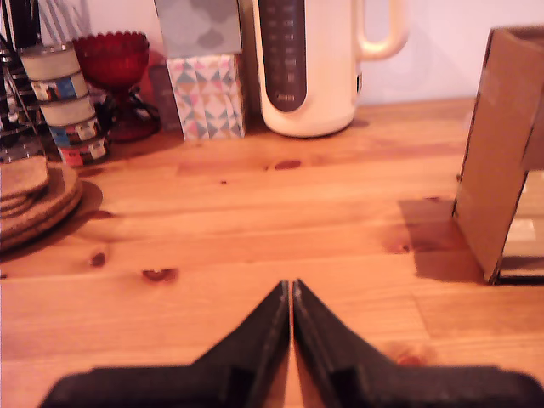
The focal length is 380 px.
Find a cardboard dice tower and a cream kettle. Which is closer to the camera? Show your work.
Cardboard dice tower: at (501, 156), depth ≈ 27.1 cm
Cream kettle: at (310, 63), depth ≈ 50.0 cm
Depths: 27.1 < 50.0
Closer to the camera: cardboard dice tower
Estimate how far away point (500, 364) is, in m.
0.243
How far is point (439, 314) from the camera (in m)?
0.281
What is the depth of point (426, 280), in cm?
30.9
